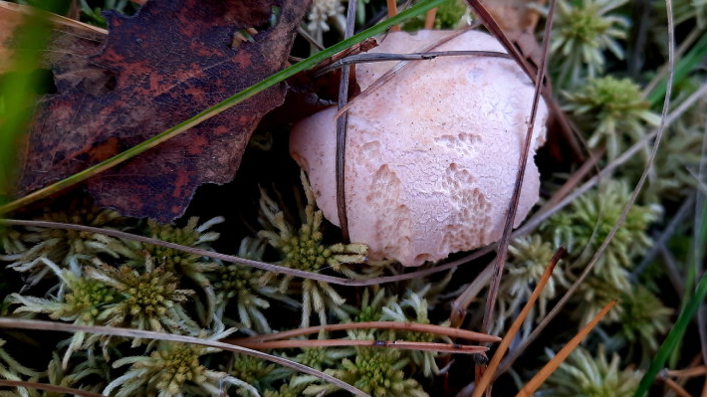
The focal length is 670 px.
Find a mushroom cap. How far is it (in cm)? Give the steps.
Position in the image: (428, 150)
Endpoints: (335, 224), (526, 75)
Size in the image = √((526 − 335)² + (224 − 75)²) = 242 px
Physical size ≈ 4.4 cm
Distance from the camera = focal length × physical size / size in the image = 670 × 4.4 / 242 = 12.2 cm
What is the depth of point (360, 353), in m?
0.120
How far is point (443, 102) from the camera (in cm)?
12.2
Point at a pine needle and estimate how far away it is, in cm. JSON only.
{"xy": [537, 381], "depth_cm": 12.6}
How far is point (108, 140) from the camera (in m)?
0.110
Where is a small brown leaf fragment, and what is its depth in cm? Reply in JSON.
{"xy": [166, 96], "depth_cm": 11.2}
